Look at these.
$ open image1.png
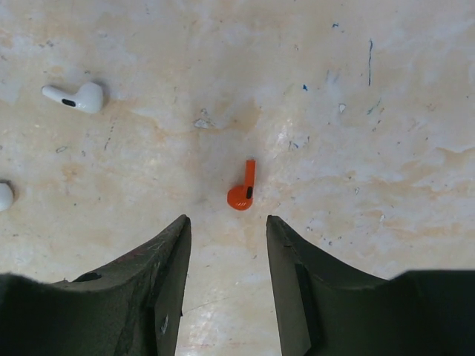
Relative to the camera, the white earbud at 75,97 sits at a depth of 15 cm.
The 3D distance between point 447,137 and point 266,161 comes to 12 cm.
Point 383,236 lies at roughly 21 cm from the camera.
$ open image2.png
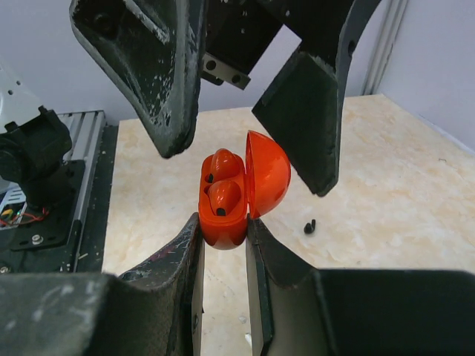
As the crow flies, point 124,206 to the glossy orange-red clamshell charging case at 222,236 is 40 cm.
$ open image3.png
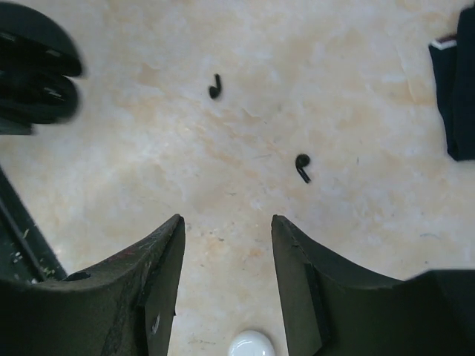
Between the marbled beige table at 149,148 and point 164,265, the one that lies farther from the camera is the marbled beige table at 149,148.
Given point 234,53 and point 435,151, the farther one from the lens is point 234,53.
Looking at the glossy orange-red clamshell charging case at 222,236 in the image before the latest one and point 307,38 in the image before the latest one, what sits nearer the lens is the glossy orange-red clamshell charging case at 222,236 in the image before the latest one.
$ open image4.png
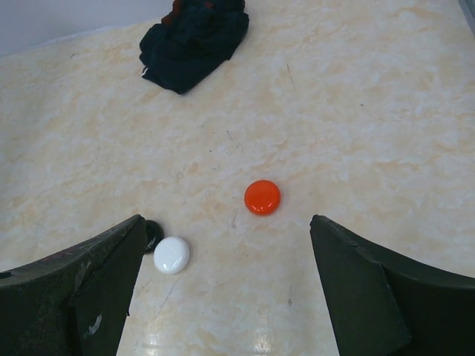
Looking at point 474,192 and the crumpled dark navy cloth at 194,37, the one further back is the crumpled dark navy cloth at 194,37.
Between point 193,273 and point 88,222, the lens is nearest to point 193,273.
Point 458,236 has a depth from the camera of 32 cm.
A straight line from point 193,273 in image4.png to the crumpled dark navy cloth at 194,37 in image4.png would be 40 cm long.
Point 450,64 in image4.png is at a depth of 42 cm.
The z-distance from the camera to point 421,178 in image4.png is 36 cm.
